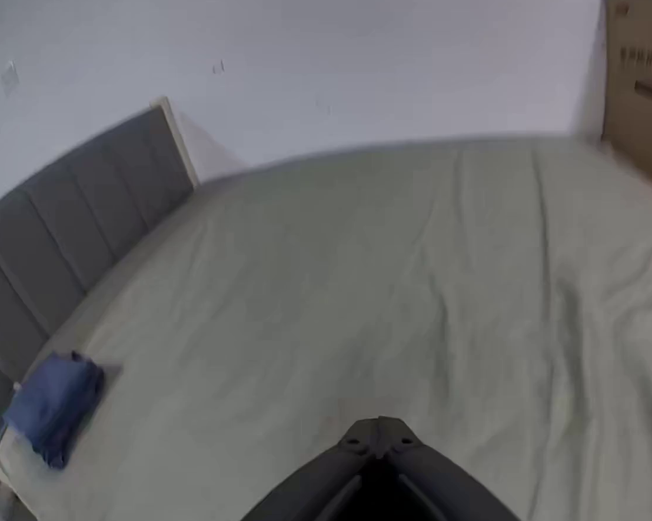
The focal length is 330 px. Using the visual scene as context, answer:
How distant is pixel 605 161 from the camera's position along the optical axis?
0.633 m

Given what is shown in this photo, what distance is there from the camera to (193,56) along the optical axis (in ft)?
3.292

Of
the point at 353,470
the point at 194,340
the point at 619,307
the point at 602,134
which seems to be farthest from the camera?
the point at 602,134

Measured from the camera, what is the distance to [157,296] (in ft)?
2.077

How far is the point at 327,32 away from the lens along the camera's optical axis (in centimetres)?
87.4

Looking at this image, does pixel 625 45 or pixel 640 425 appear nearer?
pixel 640 425

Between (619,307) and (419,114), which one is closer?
(619,307)

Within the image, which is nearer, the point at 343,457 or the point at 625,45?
the point at 343,457

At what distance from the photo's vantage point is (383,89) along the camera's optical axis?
3.093 ft

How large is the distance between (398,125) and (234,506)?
3.427ft

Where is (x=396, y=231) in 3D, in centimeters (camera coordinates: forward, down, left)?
(57.6, -5.1, -12.3)

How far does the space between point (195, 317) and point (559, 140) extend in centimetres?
104.7

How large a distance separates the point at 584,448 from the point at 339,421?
0.246 meters

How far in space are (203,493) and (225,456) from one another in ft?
0.161

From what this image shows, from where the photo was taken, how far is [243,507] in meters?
0.262

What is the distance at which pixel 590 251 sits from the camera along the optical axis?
0.399 meters

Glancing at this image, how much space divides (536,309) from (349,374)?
24.4cm

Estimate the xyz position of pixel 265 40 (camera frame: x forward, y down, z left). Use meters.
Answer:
(0.929, -0.706, 0.215)

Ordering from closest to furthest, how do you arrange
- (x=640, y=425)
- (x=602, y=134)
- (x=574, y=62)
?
(x=640, y=425) → (x=574, y=62) → (x=602, y=134)

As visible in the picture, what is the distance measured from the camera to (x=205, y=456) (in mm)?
320

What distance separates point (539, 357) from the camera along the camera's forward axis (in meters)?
0.300

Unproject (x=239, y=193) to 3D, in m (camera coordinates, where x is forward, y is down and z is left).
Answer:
(0.991, -0.205, 0.264)

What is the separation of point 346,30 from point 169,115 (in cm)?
70.9
